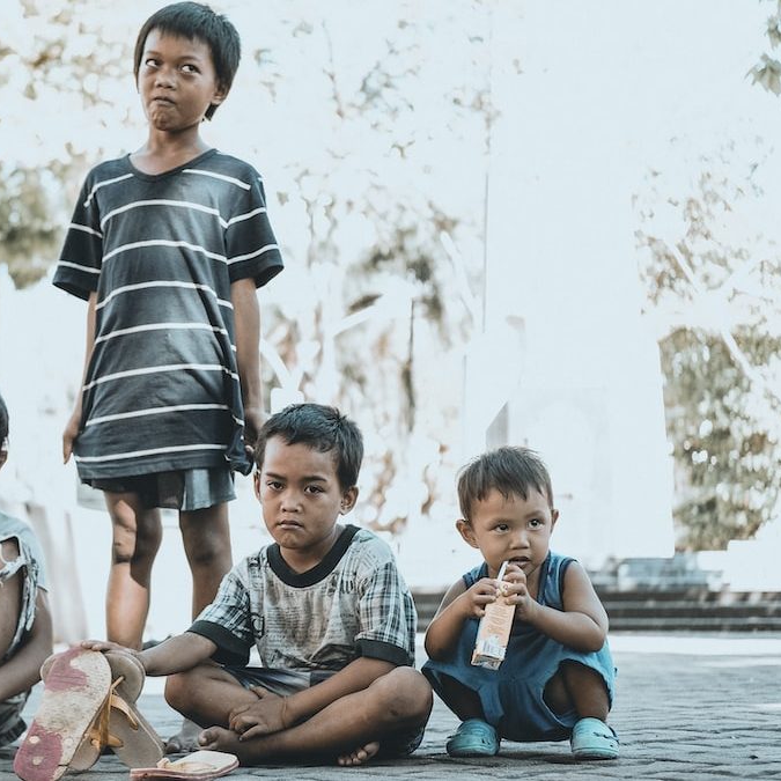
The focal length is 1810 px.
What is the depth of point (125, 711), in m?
3.602
